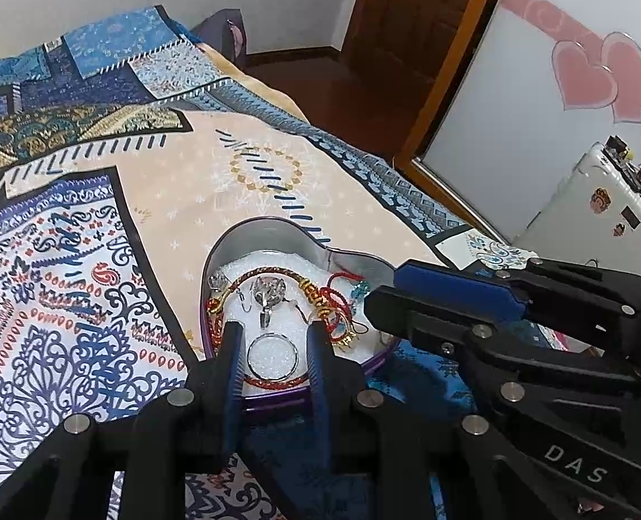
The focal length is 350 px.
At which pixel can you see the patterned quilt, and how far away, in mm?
(51, 277), 150 mm

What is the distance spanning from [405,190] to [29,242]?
28.6 cm

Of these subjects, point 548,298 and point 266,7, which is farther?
point 266,7

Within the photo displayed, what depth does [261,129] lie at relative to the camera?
28.8 cm

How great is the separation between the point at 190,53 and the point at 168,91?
11.4 centimetres

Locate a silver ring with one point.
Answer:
[271, 355]

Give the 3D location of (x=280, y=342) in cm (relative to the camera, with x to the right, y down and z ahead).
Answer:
(-1.7, 3.7, 15.2)

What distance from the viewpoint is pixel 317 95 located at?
1602mm

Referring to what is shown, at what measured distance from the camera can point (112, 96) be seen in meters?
0.403

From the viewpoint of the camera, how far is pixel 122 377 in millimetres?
137

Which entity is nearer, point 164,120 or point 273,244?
point 273,244

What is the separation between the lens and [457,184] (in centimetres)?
117.7

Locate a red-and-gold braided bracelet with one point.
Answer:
[277, 272]

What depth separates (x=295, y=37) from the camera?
165.7 centimetres

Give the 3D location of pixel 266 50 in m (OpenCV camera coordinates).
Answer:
(-0.262, -1.125, 1.598)

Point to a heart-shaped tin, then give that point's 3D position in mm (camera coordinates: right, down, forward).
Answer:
(271, 228), at (-26, -17, 180)

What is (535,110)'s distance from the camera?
0.833 meters

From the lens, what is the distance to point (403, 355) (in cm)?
17.4

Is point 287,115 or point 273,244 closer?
point 273,244

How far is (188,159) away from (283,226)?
0.115 meters

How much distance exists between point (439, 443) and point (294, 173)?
21.7 centimetres
